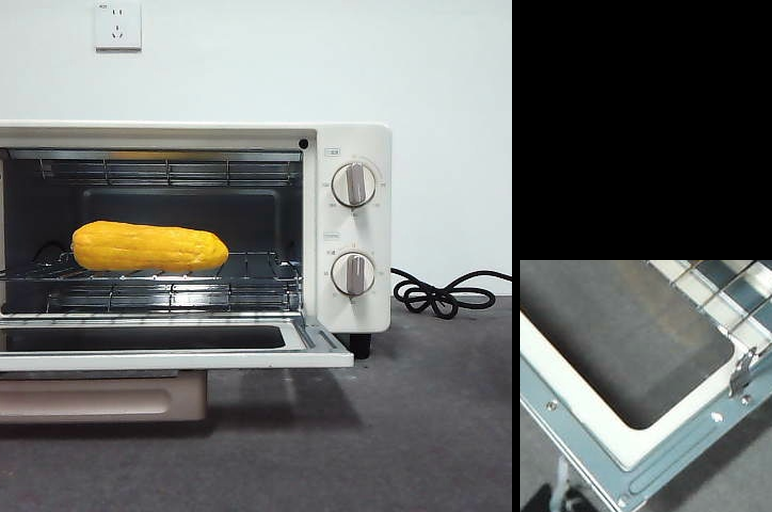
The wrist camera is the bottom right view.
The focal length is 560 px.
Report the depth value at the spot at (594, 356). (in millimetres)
Around 409 mm.
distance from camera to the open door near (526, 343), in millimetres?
374 mm, roughly.
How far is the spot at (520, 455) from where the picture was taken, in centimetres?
About 38.5 cm from the camera.
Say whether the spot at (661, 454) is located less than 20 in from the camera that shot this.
yes
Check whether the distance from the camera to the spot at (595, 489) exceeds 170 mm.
yes
